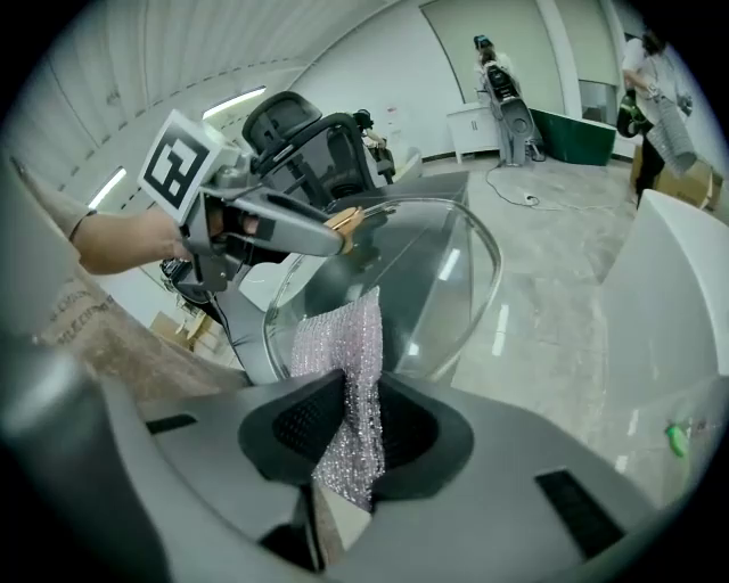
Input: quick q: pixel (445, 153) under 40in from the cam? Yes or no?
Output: No
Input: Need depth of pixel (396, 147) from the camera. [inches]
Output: 87.8in
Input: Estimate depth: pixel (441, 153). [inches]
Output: 92.1in
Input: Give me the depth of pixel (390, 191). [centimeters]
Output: 35.5cm
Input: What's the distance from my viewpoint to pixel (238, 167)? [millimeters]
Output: 116mm
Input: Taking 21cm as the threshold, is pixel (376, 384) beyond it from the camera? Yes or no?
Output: No
